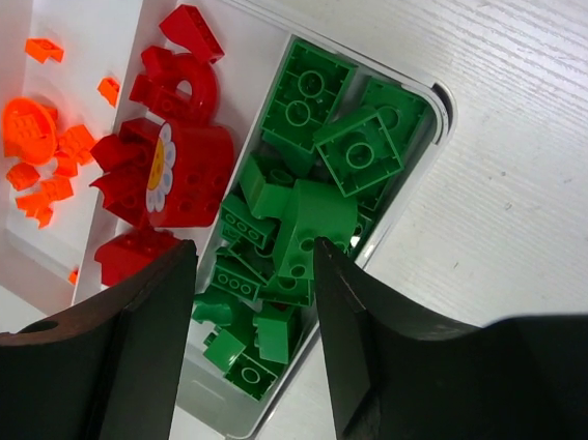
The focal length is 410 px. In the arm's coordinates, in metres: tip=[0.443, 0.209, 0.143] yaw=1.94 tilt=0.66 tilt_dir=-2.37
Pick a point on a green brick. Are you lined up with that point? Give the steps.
Green brick: at (355, 145)
Spot straight below the gripper: (291, 204)
Offset right in the image ≈ 0.028 m
Offset up in the image ≈ 0.029 m
Image right, in the arm's axes = (cos(yaw), sin(yaw)) = (cos(1.94), sin(1.94)) = (-0.361, 0.933)
Image up, in the arm's axes = (-sin(yaw), cos(yaw)) = (-0.933, -0.361)
Move = offset right × image right + offset up × image up = 0.028 × (-0.361, 0.933) + 0.029 × (-0.933, -0.361) = (-0.037, 0.016) m
Goal = tip + move = (0.443, 0.209) + (-0.037, 0.016) = (0.406, 0.225) m
Length of the move = √((-0.037)² + 0.016²) = 0.040 m
Lined up (within 0.02 m)? 0.040 ≥ 0.02, so no
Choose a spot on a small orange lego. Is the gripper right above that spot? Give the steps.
Small orange lego: at (39, 49)
Spot straight below the gripper: (291, 204)
Offset right in the image ≈ -0.174 m
Offset up in the image ≈ 0.080 m
Image right, in the arm's axes = (cos(yaw), sin(yaw)) = (cos(1.94), sin(1.94)) = (-0.361, 0.933)
Image up, in the arm's axes = (-sin(yaw), cos(yaw)) = (-0.933, -0.361)
Move = offset right × image right + offset up × image up = -0.174 × (-0.361, 0.933) + 0.080 × (-0.933, -0.361) = (-0.012, -0.191) m
Goal = tip + move = (0.443, 0.209) + (-0.012, -0.191) = (0.431, 0.018) m
Length of the move = √((-0.012)² + (-0.191)²) = 0.191 m
Lined up (within 0.02 m)? 0.191 ≥ 0.02, so no
